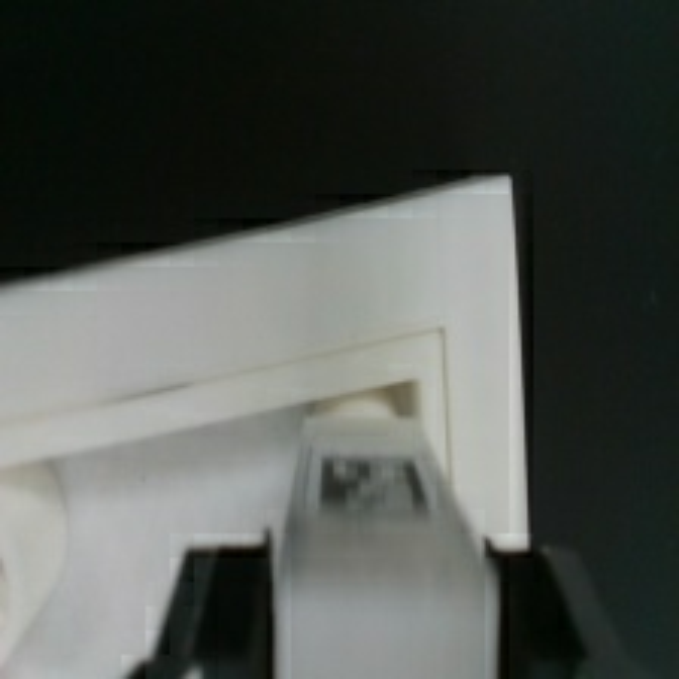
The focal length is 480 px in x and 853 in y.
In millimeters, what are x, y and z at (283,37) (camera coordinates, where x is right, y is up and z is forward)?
(-19, 51, 148)

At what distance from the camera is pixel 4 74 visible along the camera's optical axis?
148 mm

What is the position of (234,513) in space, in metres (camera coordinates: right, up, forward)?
(-0.037, -0.034, 0.161)

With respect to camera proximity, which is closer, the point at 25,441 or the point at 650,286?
the point at 25,441

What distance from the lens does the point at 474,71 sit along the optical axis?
150 mm

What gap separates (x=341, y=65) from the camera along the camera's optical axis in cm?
14.9

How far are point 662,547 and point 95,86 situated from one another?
206 millimetres

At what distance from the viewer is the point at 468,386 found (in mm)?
130

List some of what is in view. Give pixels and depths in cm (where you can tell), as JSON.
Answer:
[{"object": "leg", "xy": [386, 547]}, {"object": "round socket", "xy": [365, 398], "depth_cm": 13.5}]

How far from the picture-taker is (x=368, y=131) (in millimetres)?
151

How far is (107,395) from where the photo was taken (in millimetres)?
131

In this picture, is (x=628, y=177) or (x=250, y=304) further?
(x=628, y=177)

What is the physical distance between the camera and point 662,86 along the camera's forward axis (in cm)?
15.1

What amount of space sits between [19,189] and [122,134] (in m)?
0.035

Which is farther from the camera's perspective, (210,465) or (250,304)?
(210,465)

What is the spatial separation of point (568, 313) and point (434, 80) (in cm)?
6.1

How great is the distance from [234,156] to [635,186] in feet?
0.419

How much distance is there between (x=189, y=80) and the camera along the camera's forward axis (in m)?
0.149
